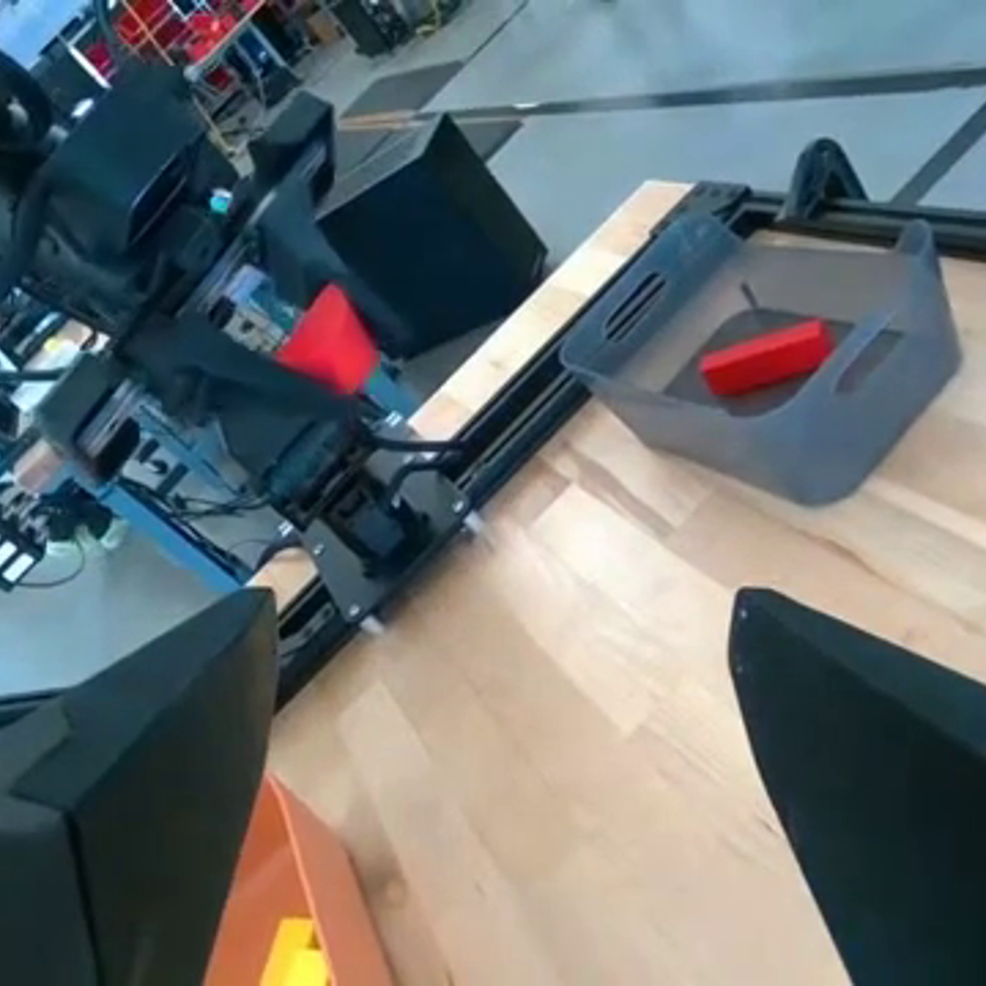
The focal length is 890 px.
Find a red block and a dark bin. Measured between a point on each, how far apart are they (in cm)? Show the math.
Red block: pixel (787, 354), depth ≈ 51.4 cm
Dark bin: pixel (713, 288), depth ≈ 59.7 cm
Gap in the image plane ≈ 5.9 cm
Depth gap = 59.7 - 51.4 = 8.3 cm
Total distance = sqrt(gap in the image plane^2 + depth gap^2) = sqrt(5.9^2 + 8.3^2) = 10.2 cm
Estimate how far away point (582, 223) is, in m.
2.768
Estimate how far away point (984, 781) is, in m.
0.065
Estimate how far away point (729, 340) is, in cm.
58.1
